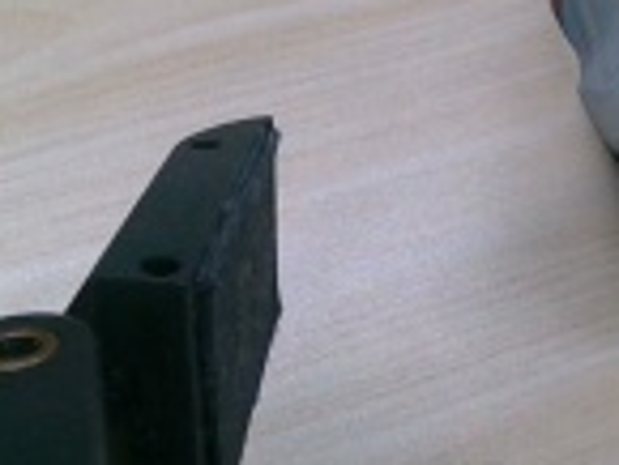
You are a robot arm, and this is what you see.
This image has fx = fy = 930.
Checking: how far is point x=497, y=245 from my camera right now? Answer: About 6.4 in
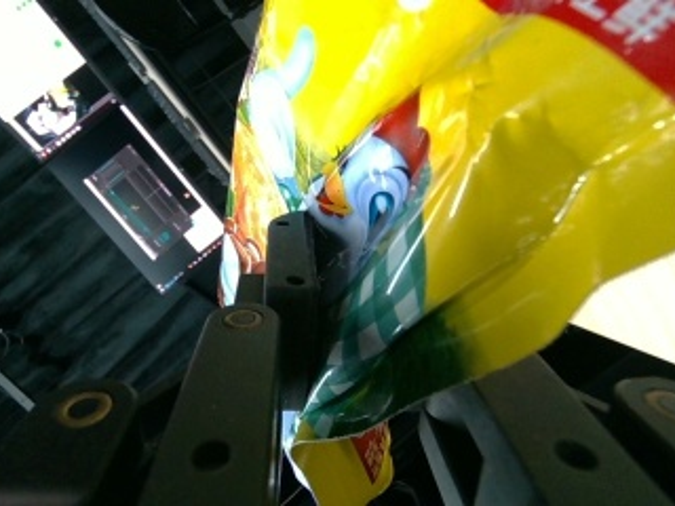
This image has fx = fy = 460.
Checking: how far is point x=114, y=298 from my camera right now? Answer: About 95.0 in
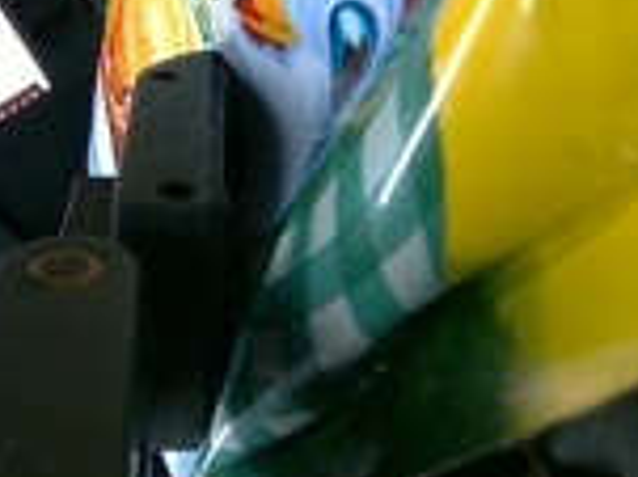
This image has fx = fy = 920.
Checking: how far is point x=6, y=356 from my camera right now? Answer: About 2.6 in
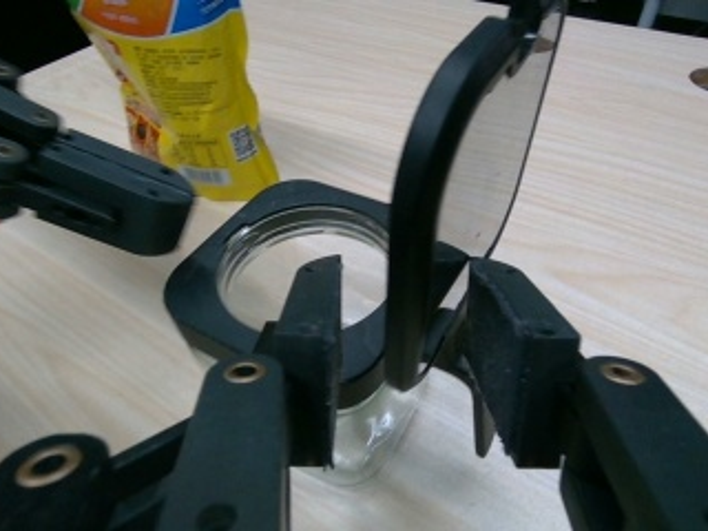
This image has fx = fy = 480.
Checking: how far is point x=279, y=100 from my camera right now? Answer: About 15.5 in
